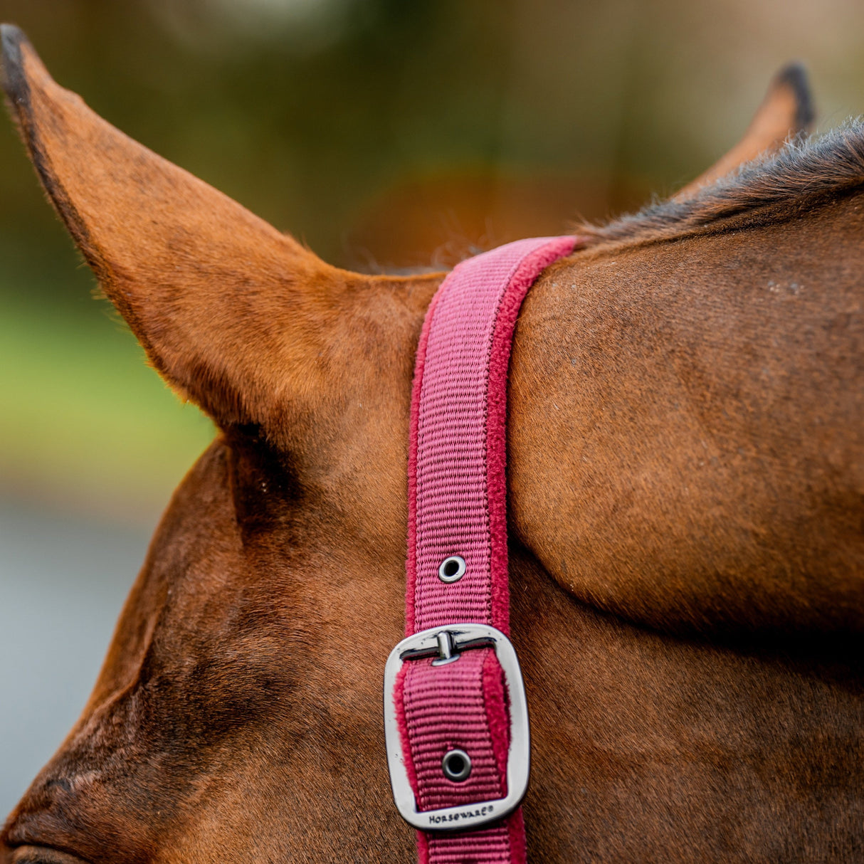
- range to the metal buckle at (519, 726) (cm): 32.1
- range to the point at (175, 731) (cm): 37.0
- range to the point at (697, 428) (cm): 31.1
